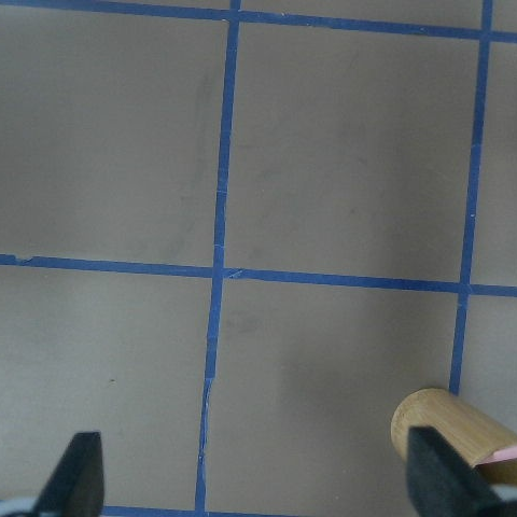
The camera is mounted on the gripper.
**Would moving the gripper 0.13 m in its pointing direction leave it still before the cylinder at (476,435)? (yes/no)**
Yes

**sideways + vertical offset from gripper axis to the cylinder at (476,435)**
0.188 m right; 0.098 m down

